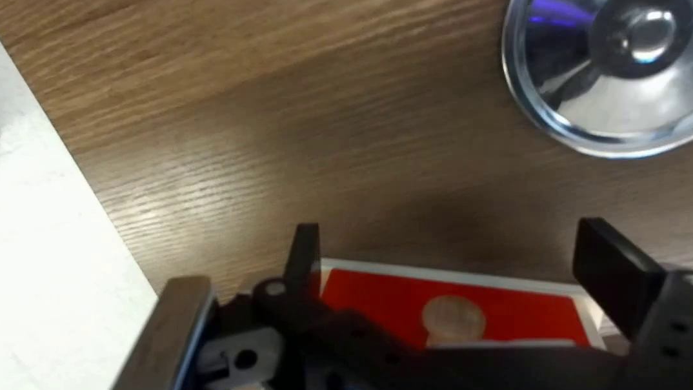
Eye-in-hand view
[request] what's the real distance the spot at (417,356) to the spot at (329,172)
Roughly is fine.
[reply] ~0.15 m
[request] How far does the spot at (179,368) sit from the spot at (390,258)? Roughly is fine.
[reply] ~0.16 m
[request] Quick sanity check: the spot at (604,202) more than 0.098 m out from the camera? Write 1 for yes and 0 for no.
[reply] 1
[request] How far is the spot at (23,268) from where the picture was taken? Roughly is fine.
[reply] ~1.36 m
[request] Give me the direct distance from the spot at (534,261) to the spot at (604,202). Roughly is fine.
[reply] ~0.04 m
[request] Estimate depth: the spot at (534,261). Roughly is fine.
[reply] ~0.23 m
[request] Tell me if the spot at (179,368) is nearer to the camera than 0.05 m. Write 1 for yes and 0 for no.
[reply] 0
[request] Depth to the spot at (417,356), please. Roughly is fine.
[reply] ~0.08 m
